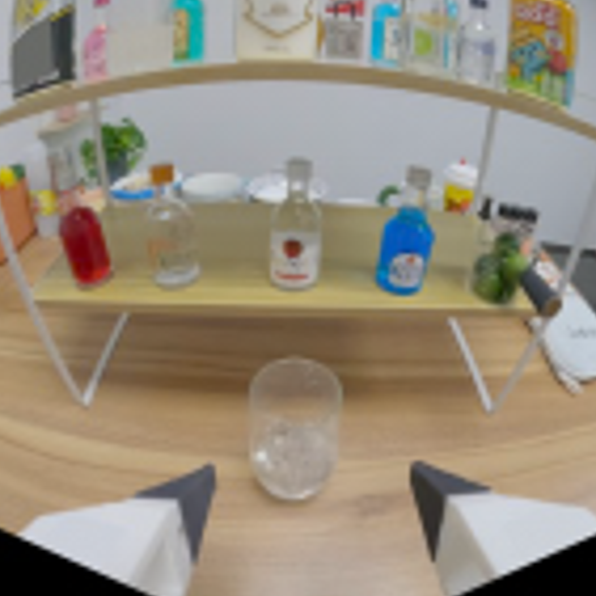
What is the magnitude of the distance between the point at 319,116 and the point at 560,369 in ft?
5.96

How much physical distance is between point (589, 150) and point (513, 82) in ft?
8.70

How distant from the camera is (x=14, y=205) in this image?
0.60 metres

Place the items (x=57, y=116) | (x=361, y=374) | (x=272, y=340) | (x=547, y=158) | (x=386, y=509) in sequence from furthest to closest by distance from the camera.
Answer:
(x=547, y=158) → (x=57, y=116) → (x=272, y=340) → (x=361, y=374) → (x=386, y=509)

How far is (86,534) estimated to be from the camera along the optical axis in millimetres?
64

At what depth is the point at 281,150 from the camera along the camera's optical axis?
6.446ft

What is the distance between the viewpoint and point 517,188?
205.0 cm

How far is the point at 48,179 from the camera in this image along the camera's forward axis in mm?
620

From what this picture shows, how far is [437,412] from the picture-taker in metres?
0.38

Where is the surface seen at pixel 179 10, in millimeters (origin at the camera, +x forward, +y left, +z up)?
(238, 106, 253)

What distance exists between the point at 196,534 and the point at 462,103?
2255 millimetres

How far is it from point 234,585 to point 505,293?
0.33 meters

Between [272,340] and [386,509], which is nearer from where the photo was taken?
[386,509]

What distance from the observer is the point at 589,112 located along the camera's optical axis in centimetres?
164.4

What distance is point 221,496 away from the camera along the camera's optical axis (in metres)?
0.30

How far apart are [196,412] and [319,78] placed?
338 mm

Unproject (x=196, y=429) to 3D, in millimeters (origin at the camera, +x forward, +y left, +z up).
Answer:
(360, 106, -137)

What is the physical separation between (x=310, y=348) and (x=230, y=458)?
179 millimetres

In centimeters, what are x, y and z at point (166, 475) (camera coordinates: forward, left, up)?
(31.3, 12.7, -17.2)

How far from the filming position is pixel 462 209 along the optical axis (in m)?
0.68

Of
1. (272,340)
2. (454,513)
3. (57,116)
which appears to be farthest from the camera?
(57,116)

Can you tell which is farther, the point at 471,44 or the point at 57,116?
the point at 57,116

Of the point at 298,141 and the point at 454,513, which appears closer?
the point at 454,513
